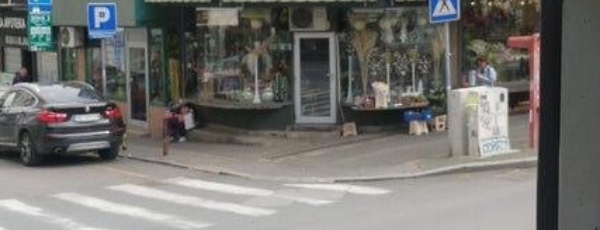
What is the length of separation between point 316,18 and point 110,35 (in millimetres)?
4805

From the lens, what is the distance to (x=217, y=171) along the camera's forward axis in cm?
1675

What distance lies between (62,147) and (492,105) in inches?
320

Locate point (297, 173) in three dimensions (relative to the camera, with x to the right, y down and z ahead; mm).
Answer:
(-46, 1007, 15889)

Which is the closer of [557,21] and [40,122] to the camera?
[557,21]

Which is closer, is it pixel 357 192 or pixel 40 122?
pixel 357 192

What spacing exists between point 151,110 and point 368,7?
6953mm

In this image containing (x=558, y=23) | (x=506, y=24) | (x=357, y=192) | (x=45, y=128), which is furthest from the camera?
(x=506, y=24)

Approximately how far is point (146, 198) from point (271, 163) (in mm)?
3714

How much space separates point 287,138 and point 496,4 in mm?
5849

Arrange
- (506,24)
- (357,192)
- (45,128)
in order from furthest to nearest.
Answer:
(506,24) → (45,128) → (357,192)

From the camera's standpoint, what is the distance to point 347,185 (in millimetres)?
14556

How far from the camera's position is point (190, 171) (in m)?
17.1

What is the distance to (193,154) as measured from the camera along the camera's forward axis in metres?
19.0

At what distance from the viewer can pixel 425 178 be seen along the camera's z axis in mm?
14804

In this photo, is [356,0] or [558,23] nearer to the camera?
[558,23]

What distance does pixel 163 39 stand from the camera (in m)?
22.5

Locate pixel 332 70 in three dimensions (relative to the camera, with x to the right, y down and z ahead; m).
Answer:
(0.69, -0.95, 19.62)

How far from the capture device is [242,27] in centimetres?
2042

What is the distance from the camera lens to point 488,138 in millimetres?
15860

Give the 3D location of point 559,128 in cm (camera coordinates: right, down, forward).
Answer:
(59, 3, 207)

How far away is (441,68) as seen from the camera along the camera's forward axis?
2001 centimetres

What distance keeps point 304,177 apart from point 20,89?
705cm
